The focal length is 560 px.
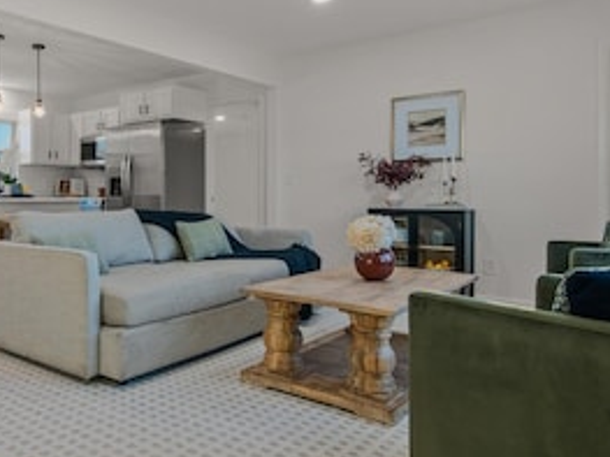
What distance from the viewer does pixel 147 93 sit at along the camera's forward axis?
6267mm

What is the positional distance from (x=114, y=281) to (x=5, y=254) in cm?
66

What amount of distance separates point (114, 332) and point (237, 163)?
418 cm

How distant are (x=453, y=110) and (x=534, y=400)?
166 inches

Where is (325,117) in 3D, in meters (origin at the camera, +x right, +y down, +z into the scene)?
(0.13, -1.16, 5.99)

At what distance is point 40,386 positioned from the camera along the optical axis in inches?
98.0

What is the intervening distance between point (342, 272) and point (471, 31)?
3.03m

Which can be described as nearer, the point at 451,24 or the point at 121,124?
the point at 451,24

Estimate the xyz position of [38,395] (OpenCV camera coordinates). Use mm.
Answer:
(-1220, 767, 2375)

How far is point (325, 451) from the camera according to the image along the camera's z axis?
7.07 feet

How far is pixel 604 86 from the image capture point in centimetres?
496

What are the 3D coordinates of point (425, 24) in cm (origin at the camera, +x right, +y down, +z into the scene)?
(97, -184, 540)

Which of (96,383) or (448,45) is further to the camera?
(448,45)

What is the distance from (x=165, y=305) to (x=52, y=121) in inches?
219

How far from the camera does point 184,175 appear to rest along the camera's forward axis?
6.49m

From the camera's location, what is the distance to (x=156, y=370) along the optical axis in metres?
2.82

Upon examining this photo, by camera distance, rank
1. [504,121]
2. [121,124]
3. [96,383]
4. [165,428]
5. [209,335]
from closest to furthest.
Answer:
[165,428], [96,383], [209,335], [504,121], [121,124]

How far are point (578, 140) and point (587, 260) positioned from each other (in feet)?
7.45

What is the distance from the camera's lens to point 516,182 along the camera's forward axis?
5.29 m

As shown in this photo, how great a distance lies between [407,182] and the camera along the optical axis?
556 cm

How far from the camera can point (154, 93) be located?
6.22 metres

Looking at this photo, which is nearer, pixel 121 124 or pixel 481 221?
pixel 481 221

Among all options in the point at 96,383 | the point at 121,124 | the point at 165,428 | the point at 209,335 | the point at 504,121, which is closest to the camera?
the point at 165,428
